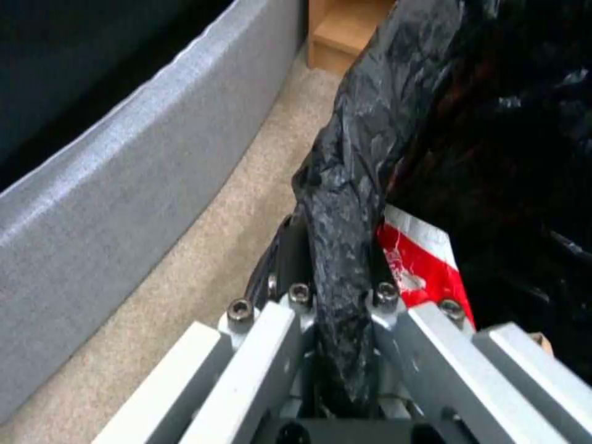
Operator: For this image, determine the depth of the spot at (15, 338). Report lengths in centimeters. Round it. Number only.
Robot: 33
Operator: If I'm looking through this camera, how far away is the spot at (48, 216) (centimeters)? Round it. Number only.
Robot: 31
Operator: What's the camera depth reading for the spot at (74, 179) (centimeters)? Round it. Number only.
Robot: 32
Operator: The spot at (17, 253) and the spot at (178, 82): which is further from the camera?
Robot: spot at (178, 82)
